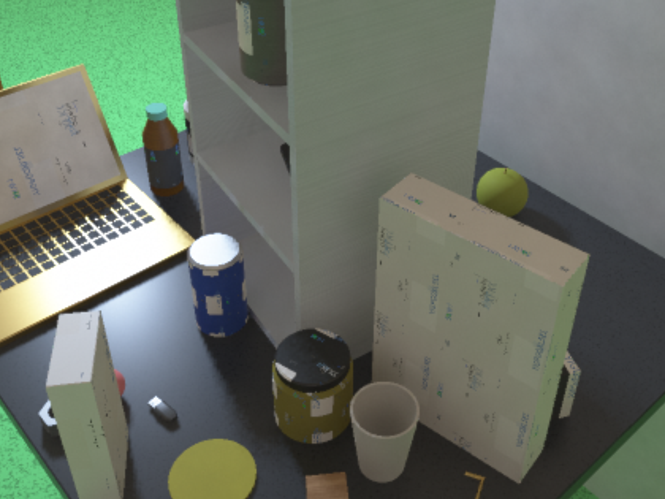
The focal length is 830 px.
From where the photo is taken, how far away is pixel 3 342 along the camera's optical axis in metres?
1.07

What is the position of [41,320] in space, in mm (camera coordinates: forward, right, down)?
(1094, -366, 88)

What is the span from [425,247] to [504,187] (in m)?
0.44

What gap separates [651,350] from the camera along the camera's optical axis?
1.06m

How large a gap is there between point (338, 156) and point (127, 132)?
5.974 feet

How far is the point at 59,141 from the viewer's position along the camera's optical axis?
49.38 inches

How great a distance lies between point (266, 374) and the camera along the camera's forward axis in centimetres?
103.8

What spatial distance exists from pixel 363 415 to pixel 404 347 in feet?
0.28

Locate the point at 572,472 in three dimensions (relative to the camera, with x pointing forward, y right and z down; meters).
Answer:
(0.930, 0.265, 0.245)

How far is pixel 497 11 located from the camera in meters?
1.25

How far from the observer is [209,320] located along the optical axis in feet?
3.48

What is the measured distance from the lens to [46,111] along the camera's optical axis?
4.064 ft

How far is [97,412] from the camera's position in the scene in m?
0.81

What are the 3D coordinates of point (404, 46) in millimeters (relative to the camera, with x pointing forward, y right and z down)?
(797, 70, -198)

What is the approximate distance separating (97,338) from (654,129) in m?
0.78

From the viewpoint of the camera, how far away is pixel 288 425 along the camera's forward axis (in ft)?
3.11
